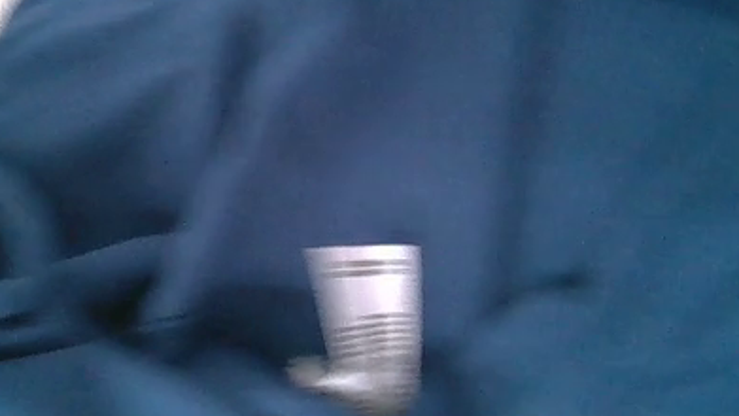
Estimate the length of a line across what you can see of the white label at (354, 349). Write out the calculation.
Real span ≈ 4.9 cm
Opposite edges: (354, 246), (354, 409)
Span in pixels = 409 − 246 = 163 px
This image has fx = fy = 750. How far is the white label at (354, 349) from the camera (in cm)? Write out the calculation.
Distance from the camera = focal length × real span / span in pixels = 750 × 4.9 / 163 = 22.5 cm
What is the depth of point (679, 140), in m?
0.215
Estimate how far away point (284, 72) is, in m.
0.219
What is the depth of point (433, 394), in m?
0.224
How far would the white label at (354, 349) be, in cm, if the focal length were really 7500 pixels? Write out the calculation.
Distance from the camera = focal length × real span / span in pixels = 7500 × 4.9 / 163 = 225.5 cm
